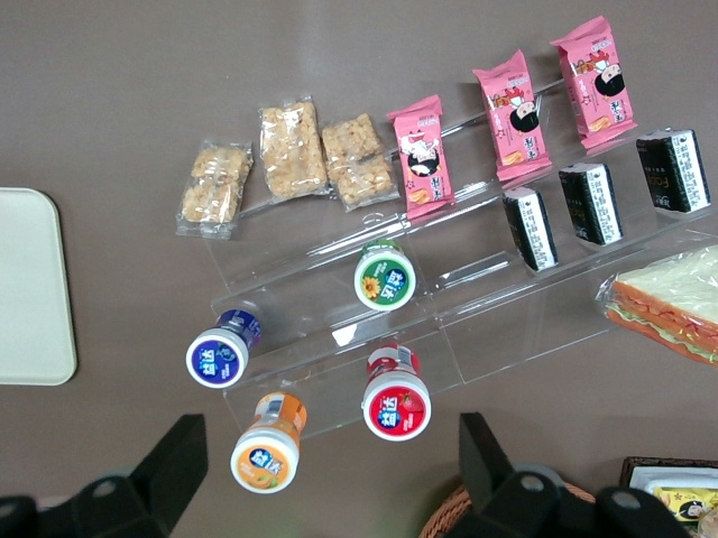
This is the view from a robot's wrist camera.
The photo places pixel (x=242, y=225) at a depth of 54 centimetres.
Pixel (x=360, y=202) has a depth from the camera of 49 centimetres.
The estimated depth of pixel (x=92, y=161) from the camera is 53 centimetres.
Going straight from pixel (x=360, y=202) to pixel (x=338, y=73) covers 16 centimetres.
The distance of pixel (x=242, y=225) from pixel (x=92, y=161) is about 20 centimetres.
Pixel (x=528, y=293) and pixel (x=672, y=354) are 22 centimetres apart.
